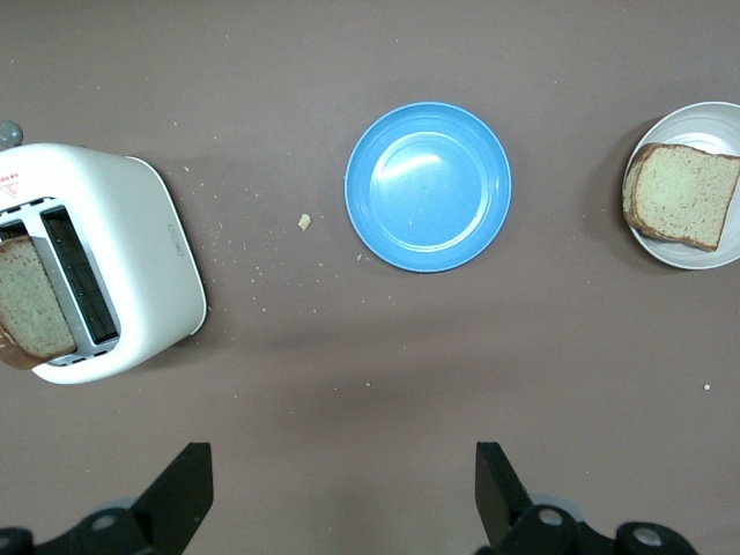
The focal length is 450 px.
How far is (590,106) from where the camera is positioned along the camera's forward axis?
0.54 m

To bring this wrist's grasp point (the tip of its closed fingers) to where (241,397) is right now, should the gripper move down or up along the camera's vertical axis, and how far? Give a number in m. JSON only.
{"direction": "down", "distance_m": 0.089}

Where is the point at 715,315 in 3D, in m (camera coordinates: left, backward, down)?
(-0.444, -0.578, 0.042)

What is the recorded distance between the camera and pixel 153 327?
43.1 centimetres

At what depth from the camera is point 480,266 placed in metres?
0.57

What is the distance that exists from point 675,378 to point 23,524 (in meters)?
0.91

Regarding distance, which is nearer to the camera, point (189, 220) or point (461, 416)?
point (189, 220)

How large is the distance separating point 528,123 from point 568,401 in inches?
14.30

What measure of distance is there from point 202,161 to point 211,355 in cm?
24.6

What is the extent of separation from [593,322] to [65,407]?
705 mm

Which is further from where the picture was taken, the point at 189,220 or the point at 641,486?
the point at 641,486

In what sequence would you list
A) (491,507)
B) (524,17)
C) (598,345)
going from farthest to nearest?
(598,345) > (524,17) > (491,507)

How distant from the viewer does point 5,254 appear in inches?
14.48

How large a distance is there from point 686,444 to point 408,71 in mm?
612

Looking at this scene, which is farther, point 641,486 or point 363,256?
point 641,486

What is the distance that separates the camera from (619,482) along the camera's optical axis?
0.61m

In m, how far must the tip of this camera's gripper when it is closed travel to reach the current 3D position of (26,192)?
0.40

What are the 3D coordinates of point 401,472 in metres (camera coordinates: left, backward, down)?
(-0.038, -0.607, 0.258)

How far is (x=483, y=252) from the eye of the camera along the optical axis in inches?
22.21

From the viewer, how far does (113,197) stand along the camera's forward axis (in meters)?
0.42

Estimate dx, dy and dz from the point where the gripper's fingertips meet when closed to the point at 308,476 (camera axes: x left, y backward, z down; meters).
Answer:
(0.079, -0.443, 0.202)

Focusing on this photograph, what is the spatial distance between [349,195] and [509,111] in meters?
0.22

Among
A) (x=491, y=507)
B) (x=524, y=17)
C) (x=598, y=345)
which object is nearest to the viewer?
(x=491, y=507)

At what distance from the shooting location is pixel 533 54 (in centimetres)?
53.0

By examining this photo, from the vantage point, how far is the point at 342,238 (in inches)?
22.07

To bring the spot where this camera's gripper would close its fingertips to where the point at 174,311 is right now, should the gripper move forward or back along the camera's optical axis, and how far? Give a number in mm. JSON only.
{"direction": "forward", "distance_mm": 307}

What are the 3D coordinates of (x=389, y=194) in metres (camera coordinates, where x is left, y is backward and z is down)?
(-0.019, -0.544, -0.106)
